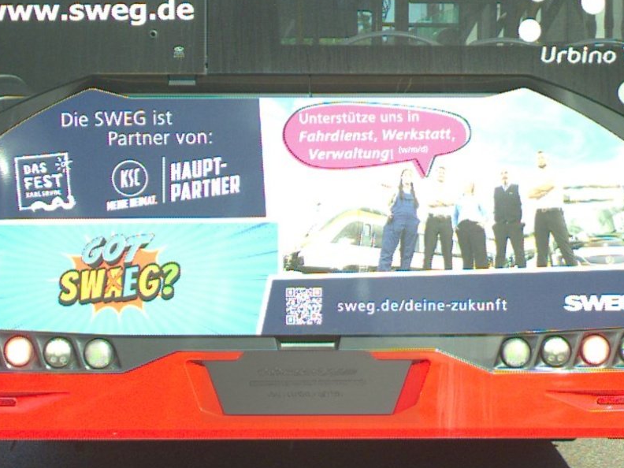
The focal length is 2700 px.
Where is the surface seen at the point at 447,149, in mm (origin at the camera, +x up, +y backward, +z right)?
(283, -9029, 453)

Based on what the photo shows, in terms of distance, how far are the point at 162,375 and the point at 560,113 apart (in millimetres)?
1600

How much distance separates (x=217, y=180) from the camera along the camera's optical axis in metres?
9.06

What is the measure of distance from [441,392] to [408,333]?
0.24 m

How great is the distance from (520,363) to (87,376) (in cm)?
146

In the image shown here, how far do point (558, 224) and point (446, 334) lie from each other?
0.52 meters

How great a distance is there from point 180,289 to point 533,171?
1.25 metres

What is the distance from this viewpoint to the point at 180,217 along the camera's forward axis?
9.08 m

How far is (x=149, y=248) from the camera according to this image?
9.06 meters

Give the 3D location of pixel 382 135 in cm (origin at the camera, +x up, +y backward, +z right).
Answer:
(34, -943, 25)

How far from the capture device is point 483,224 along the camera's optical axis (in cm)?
906

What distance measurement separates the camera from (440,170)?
9076mm

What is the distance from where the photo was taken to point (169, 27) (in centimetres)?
901

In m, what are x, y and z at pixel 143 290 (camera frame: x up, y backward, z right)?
(-0.19, -9.08, -0.57)

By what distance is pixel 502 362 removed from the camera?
9.11 metres

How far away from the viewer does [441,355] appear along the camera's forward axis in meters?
9.10

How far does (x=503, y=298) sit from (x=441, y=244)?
275 millimetres

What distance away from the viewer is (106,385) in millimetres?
9139
